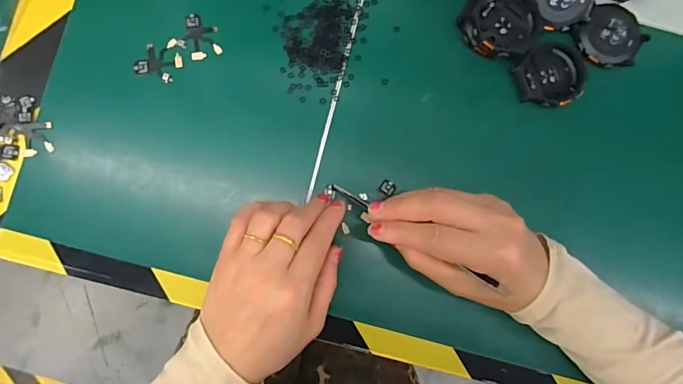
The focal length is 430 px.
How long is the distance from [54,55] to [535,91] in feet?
1.21

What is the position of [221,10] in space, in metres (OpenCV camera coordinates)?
(-0.094, -0.140, 0.326)

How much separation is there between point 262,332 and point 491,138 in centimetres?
22.4

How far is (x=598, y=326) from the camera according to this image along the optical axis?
0.28 metres

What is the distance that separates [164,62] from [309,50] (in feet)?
0.36

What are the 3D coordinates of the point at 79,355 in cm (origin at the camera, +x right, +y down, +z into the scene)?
(-63.7, 39.9, 100.2)

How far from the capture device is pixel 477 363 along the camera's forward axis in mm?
317

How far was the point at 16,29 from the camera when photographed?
0.31 m

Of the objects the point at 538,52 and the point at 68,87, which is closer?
the point at 68,87

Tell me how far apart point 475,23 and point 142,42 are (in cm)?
25.1

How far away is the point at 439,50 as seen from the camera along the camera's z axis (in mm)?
336

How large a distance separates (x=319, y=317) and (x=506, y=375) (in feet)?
0.48

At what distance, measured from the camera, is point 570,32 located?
0.34 metres

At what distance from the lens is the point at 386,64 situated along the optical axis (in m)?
0.33

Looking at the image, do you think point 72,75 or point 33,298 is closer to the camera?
point 72,75

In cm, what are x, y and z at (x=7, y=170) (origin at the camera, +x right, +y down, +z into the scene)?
(-24.5, -1.6, 30.1)

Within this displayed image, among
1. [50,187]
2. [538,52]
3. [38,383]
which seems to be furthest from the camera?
[38,383]

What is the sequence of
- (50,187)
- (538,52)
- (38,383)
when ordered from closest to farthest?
(50,187), (538,52), (38,383)

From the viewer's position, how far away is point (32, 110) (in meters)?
0.31

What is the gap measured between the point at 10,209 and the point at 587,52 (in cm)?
45.1

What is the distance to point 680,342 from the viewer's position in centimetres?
28.3

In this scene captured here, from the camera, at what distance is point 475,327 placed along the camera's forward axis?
323 mm

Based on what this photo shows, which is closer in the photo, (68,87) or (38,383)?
(68,87)
